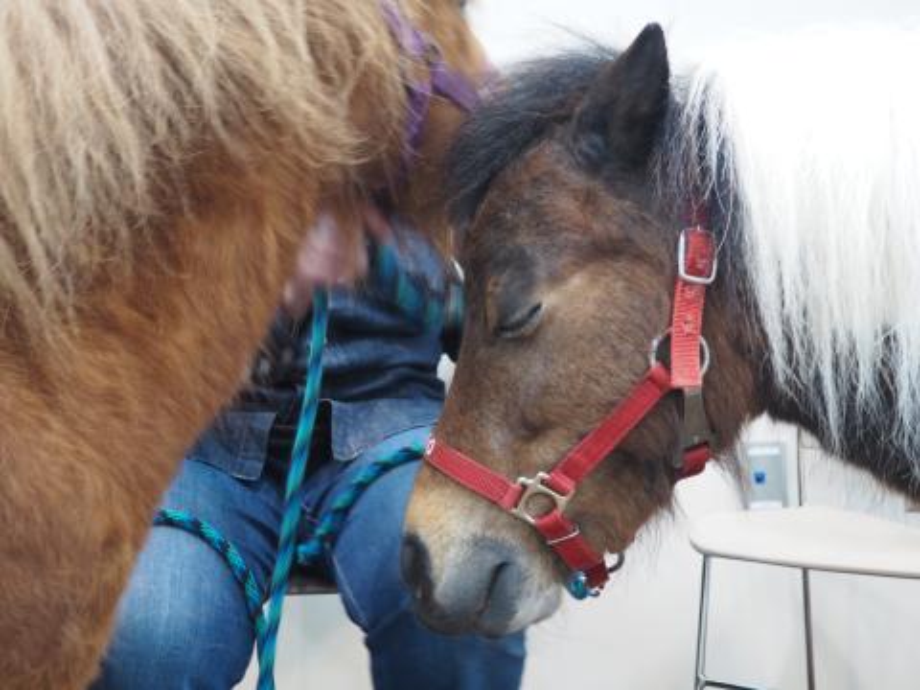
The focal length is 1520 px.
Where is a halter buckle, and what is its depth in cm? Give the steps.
Position in the image: (537, 491)
Opposite edges: (510, 510), (570, 493)
Size in the image = sqrt((570 - 510)**2 + (510 - 493)**2) = 62 px
True size ~ 4.4 cm
Distance from the camera = focal length * true size / size in the image = 1520 * 4.4 / 62 = 107.9 cm
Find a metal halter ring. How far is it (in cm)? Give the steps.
Position in the image: (666, 336)
Opposite edges: (650, 347), (710, 355)
Size in the image = sqrt((710 - 650)**2 + (355 - 347)**2) = 61 px
True size ~ 4.2 cm
Distance from the camera = focal length * true size / size in the image = 1520 * 4.2 / 61 = 104.7 cm
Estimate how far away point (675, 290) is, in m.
1.07
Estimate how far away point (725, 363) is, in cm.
108.4
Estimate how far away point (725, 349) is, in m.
1.08
